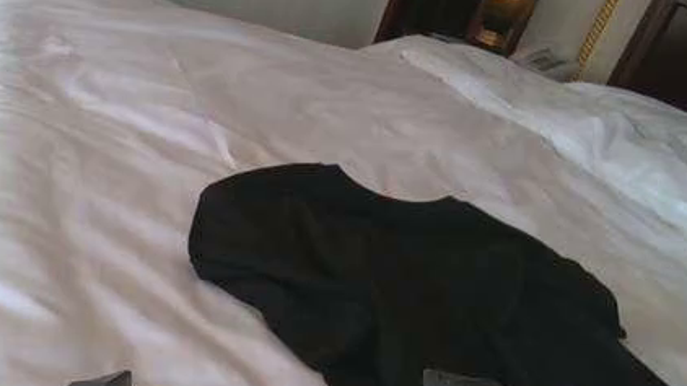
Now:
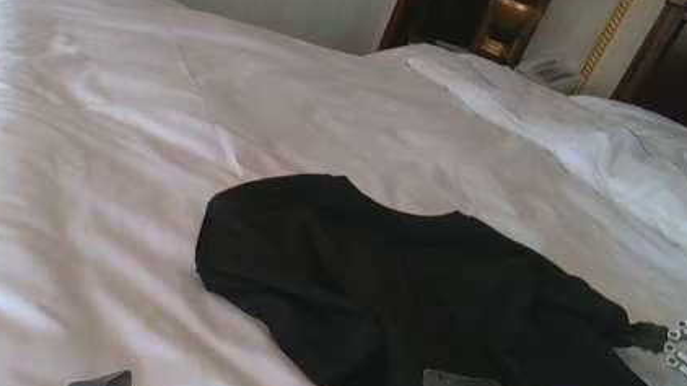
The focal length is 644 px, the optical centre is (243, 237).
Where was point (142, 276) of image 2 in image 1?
[136, 266]
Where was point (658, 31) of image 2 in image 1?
[651, 16]
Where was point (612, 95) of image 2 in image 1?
[608, 81]
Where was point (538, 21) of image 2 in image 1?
[531, 10]
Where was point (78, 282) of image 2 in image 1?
[73, 274]
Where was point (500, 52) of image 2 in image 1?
[495, 42]
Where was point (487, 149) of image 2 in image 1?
[481, 136]
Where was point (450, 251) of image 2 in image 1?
[443, 236]
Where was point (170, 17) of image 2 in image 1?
[162, 15]
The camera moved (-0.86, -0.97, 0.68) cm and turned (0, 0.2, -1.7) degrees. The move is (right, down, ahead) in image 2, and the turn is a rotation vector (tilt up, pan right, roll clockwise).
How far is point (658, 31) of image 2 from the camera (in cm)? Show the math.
Match in image 1: (651, 16)
Lens distortion: small
Without the rotation = (651, 16) rotated by (0, -0.2, 1.7) degrees = (654, 29)
Parallax in x = 654 - 658 = -4 px, too small to triangulate
Depth ≈ 215.3 cm
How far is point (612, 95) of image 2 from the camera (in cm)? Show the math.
Match in image 1: (608, 81)
Lens distortion: small
Without the rotation = (608, 81) rotated by (0, -0.2, 1.7) degrees = (609, 92)
Parallax in x = 609 - 612 = -3 px, too small to triangulate
Depth ≈ 230.2 cm
